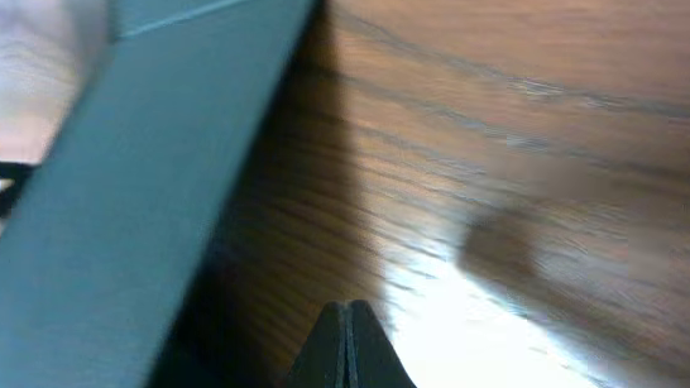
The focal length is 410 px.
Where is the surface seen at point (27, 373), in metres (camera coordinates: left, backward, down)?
(0.111, -0.143, 0.063)

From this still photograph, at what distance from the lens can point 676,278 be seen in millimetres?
78

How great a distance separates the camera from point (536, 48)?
3.58 inches

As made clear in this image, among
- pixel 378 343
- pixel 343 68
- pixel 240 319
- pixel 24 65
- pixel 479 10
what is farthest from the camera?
pixel 24 65

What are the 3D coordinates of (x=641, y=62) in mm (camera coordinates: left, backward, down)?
(-57, -78, -25)

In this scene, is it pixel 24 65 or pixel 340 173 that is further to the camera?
pixel 24 65

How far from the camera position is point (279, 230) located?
6.18 inches

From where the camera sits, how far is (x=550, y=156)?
3.58 inches

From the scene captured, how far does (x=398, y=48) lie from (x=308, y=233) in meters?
0.069

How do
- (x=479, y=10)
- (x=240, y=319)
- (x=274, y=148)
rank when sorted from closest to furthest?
(x=479, y=10)
(x=274, y=148)
(x=240, y=319)

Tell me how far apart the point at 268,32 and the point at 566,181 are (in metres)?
0.103

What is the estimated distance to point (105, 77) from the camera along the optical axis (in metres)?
0.238

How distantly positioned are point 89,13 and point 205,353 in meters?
0.251

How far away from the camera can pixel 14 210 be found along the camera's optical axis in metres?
0.237

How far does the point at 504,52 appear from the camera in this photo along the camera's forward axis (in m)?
0.096

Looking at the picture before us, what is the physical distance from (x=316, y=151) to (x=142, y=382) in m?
0.084

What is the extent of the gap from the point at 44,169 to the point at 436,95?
0.235 metres

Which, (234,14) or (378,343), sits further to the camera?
(234,14)

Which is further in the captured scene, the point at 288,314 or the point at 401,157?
the point at 288,314

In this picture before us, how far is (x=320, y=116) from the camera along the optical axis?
138 mm

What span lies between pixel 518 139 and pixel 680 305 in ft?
0.145

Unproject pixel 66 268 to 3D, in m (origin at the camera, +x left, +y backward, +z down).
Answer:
(0.110, -0.160, 0.029)

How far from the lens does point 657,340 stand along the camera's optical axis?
8.1 cm
